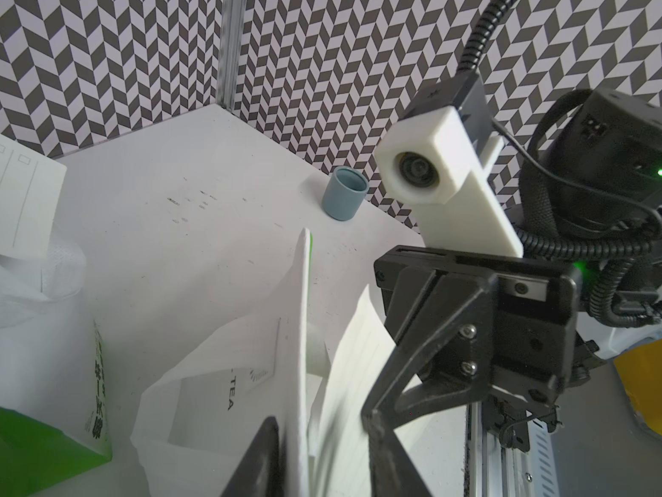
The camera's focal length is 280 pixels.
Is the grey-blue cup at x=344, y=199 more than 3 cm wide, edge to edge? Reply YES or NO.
YES.
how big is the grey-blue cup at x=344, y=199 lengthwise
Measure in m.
0.103
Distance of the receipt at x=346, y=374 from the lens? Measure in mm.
116
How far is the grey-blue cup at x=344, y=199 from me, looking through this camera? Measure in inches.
21.1
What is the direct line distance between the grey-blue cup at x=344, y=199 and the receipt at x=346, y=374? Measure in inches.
17.6
